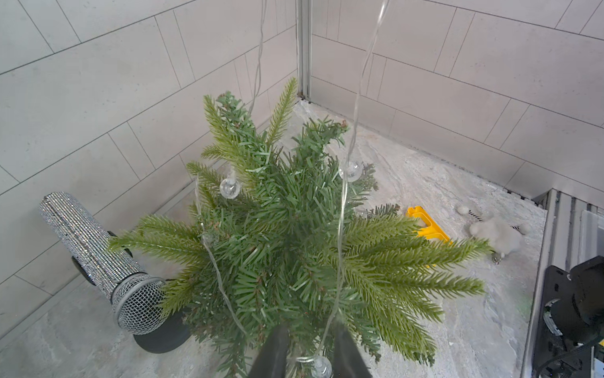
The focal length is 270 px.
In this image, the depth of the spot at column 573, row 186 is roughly 58.8 cm.
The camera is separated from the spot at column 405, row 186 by 63.4 cm.
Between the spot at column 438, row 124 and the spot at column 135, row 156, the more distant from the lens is the spot at column 438, row 124.
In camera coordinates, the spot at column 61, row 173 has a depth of 45.5 cm.
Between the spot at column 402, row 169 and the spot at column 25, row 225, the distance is 73.7 cm.
